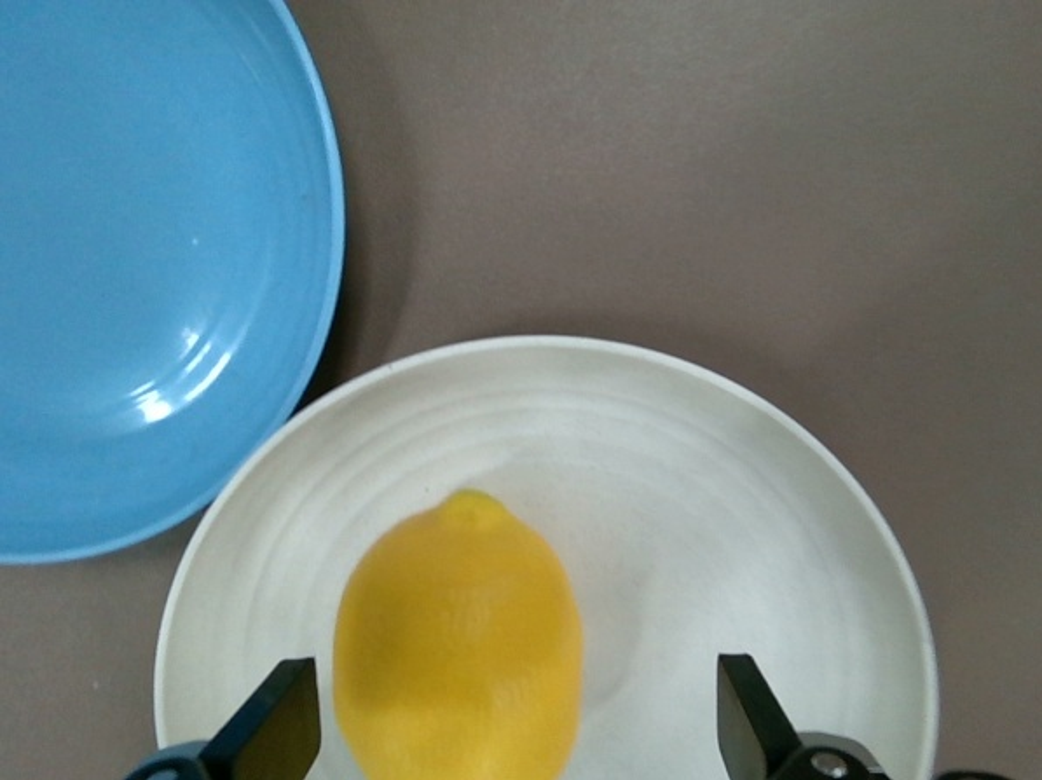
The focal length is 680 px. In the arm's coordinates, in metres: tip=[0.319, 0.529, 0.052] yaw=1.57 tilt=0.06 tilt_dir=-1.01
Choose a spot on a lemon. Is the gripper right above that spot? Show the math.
Lemon: pixel (459, 627)
Going straight down, the gripper lands at: (521, 654)
Offset right in the picture ≈ -0.015 m
Offset up in the picture ≈ 0.008 m
Picture right, in the arm's axes = (cos(yaw), sin(yaw)) = (cos(1.57), sin(1.57)) = (0.001, 1.000)
Picture up, in the arm's axes = (-sin(yaw), cos(yaw)) = (-1.000, 0.001)
Move = offset right × picture right + offset up × picture up = -0.015 × (0.001, 1.000) + 0.008 × (-1.000, 0.001) = (-0.008, -0.015) m
Goal = tip + move = (0.319, 0.529) + (-0.008, -0.015) = (0.311, 0.514) m
Distance to move = √((-0.008)² + (-0.015)²) = 0.017 m
Lined up (within 0.02 m)? 0.017 < 0.02, so yes
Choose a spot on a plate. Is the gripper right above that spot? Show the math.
Plate: pixel (707, 531)
Going straight down, the gripper lands at: (521, 654)
Offset right in the picture ≈ 0.051 m
Offset up in the picture ≈ 0.022 m
Picture right, in the arm's axes = (cos(yaw), sin(yaw)) = (cos(1.57), sin(1.57)) = (0.001, 1.000)
Picture up, in the arm's axes = (-sin(yaw), cos(yaw)) = (-1.000, 0.001)
Move = offset right × picture right + offset up × picture up = 0.051 × (0.001, 1.000) + 0.022 × (-1.000, 0.001) = (-0.022, 0.051) m
Goal = tip + move = (0.319, 0.529) + (-0.022, 0.051) = (0.297, 0.580) m
Distance to move = √((-0.022)² + 0.051²) = 0.056 m
Lined up (within 0.02 m)? 0.056 ≥ 0.02, so no
